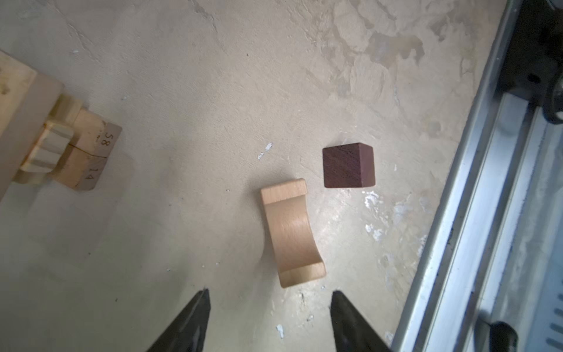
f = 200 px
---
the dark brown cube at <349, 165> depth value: 0.14 m.
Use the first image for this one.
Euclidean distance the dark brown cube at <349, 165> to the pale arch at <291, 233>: 0.06 m.
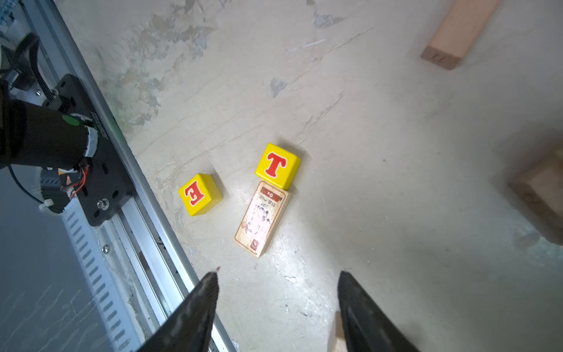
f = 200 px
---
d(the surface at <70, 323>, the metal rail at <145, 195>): 0.18 m.
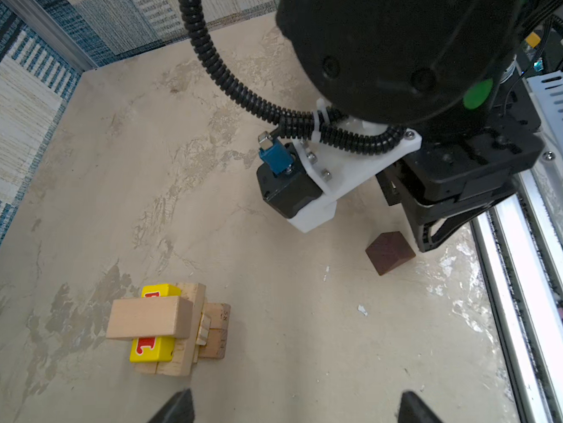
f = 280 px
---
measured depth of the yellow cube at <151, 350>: 0.24 m.
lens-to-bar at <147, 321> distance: 0.24 m.
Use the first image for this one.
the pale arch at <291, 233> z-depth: 0.14 m.
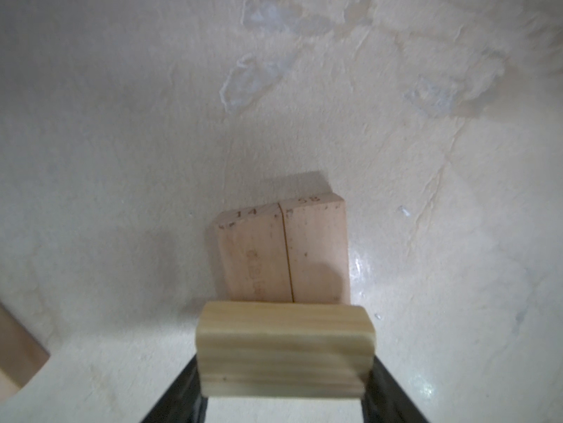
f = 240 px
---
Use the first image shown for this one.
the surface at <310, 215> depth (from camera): 0.15 m.
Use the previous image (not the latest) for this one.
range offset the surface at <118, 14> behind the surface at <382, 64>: 0.55 m.
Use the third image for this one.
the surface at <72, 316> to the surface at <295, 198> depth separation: 0.22 m.
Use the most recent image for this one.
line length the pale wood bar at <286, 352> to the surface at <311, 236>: 0.04 m.
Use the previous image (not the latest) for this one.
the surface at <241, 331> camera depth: 0.30 m.
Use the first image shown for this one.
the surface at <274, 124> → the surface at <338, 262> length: 0.11 m.
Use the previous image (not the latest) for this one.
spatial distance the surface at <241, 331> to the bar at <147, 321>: 0.10 m.
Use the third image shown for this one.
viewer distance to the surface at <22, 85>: 0.61 m.
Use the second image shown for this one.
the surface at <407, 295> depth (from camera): 0.15 m.
